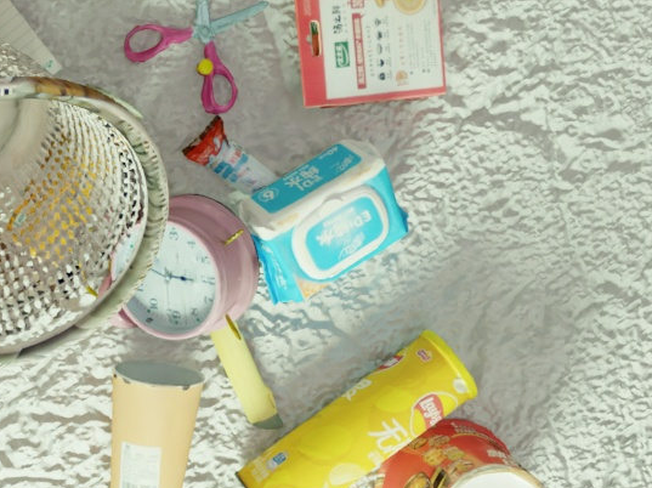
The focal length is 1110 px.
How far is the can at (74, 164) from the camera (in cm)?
91.7
